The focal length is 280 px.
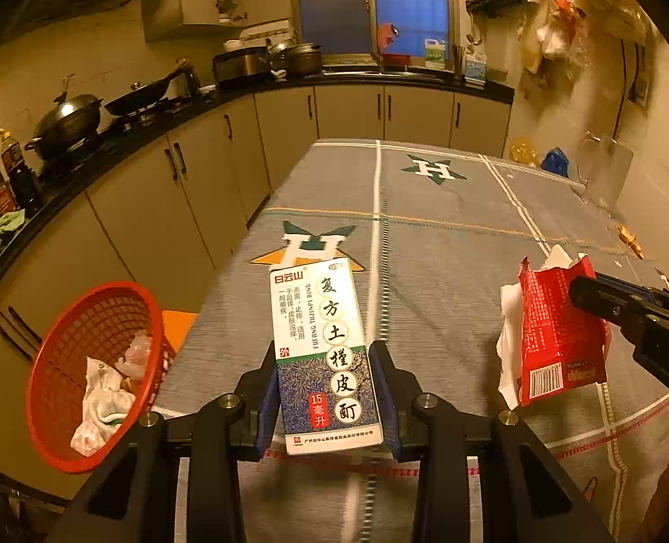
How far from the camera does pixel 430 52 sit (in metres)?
1.341

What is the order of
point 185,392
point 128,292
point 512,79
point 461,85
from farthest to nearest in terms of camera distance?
point 461,85
point 512,79
point 128,292
point 185,392

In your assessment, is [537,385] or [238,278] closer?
[537,385]

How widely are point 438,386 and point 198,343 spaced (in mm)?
172

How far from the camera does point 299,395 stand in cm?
9.3

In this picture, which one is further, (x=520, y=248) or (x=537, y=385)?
(x=520, y=248)

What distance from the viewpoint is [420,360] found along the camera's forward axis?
0.569 feet

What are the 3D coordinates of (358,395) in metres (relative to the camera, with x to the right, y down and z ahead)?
(0.009, 0.045, 0.092)

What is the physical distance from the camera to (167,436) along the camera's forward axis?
0.063 metres

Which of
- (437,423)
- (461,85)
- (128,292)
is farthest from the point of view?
(461,85)

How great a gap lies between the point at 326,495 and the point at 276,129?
5.395 feet

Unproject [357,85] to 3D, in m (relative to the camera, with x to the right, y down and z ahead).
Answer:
(0.121, -0.959, 1.175)

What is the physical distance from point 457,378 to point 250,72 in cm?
163.4

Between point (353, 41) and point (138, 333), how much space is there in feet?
6.818

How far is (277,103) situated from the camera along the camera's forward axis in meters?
1.296

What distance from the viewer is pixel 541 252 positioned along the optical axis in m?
0.252

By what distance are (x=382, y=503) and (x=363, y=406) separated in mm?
80

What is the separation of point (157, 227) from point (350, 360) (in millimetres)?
952

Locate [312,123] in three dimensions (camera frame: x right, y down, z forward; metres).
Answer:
(-0.116, -0.822, 1.366)

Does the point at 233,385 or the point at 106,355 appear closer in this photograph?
the point at 233,385

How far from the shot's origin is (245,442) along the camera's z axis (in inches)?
2.55

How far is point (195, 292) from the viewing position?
106.7 cm

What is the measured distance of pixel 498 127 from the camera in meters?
1.150
